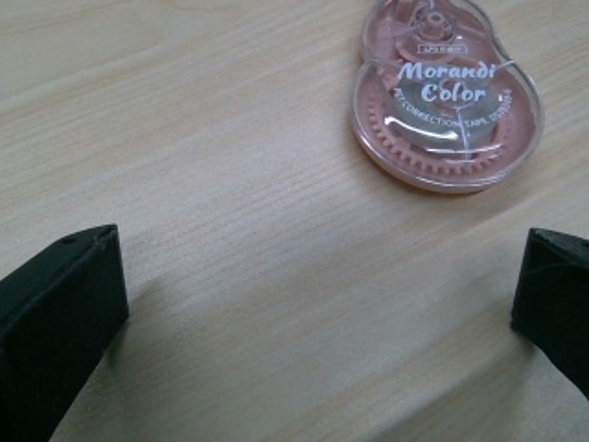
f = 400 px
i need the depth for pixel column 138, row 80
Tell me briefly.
Approximately 13.1 centimetres.
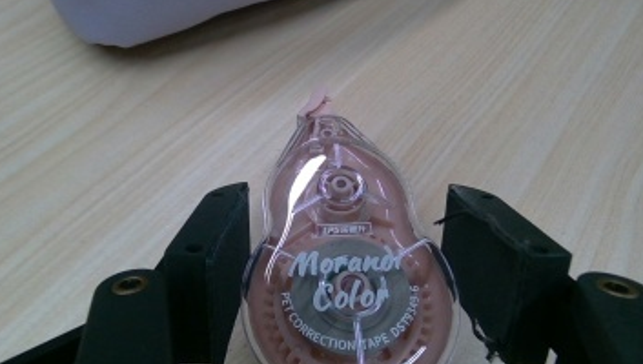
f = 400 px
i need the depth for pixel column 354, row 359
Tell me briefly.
Approximately 7.1 centimetres.
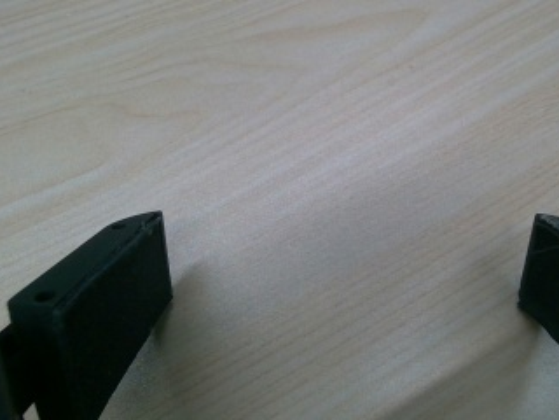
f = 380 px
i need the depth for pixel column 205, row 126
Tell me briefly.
Approximately 12.6 centimetres.
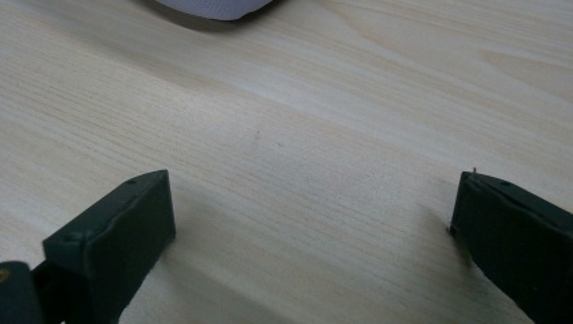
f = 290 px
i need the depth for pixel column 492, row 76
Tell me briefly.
Approximately 13.2 centimetres.
